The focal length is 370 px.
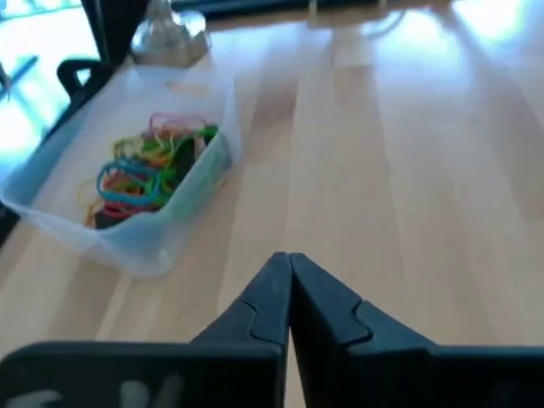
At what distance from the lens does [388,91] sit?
0.416 meters

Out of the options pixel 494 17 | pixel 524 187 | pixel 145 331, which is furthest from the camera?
pixel 494 17

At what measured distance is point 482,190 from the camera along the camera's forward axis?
309mm

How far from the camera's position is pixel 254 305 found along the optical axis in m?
0.073

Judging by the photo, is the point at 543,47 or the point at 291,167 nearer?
the point at 291,167

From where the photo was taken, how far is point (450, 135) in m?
0.356

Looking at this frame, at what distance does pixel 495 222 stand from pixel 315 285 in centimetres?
25.9

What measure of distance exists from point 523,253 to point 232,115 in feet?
0.944

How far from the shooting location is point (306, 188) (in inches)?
13.39

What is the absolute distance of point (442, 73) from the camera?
1.383 ft

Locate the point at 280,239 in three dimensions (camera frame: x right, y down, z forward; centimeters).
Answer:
(0.7, 3.0, 30.8)

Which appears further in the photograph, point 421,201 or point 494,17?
point 494,17

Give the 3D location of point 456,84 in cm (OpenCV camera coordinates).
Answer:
(19.8, -12.9, 40.4)

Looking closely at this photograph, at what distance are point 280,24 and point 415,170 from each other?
0.358 m

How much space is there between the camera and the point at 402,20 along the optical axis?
1.678 ft

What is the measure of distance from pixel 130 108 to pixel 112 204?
0.223 meters

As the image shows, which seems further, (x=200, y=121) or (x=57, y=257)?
(x=200, y=121)

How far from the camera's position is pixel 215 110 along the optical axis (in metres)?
0.445

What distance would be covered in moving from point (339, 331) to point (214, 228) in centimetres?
26.9

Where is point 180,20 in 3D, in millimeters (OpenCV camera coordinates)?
(-127, -254, 504)

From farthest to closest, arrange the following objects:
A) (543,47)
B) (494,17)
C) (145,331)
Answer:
1. (494,17)
2. (543,47)
3. (145,331)

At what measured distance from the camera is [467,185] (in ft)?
1.034

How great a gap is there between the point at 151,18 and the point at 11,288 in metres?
0.386
